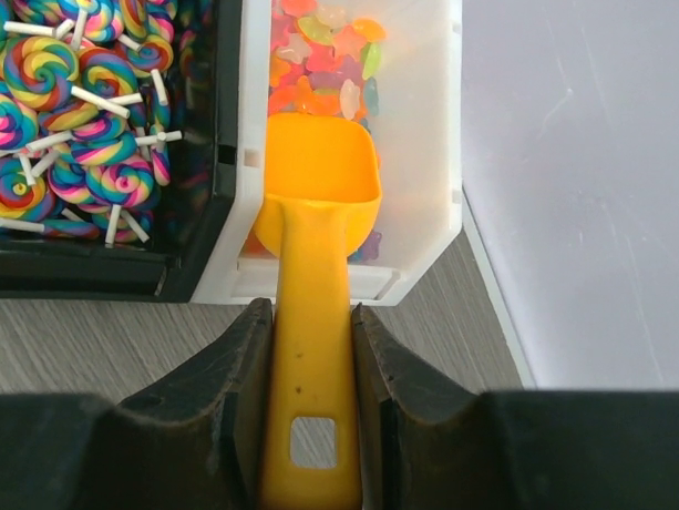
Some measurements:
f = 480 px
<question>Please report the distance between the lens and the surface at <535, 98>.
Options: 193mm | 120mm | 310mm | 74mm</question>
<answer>310mm</answer>
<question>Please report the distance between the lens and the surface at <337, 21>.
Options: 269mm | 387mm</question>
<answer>269mm</answer>
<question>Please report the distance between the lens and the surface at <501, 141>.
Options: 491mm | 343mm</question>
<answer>343mm</answer>
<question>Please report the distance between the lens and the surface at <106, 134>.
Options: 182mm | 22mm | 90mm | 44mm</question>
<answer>182mm</answer>
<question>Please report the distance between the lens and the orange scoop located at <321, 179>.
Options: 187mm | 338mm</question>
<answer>187mm</answer>
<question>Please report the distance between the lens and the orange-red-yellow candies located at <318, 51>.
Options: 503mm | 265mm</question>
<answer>265mm</answer>
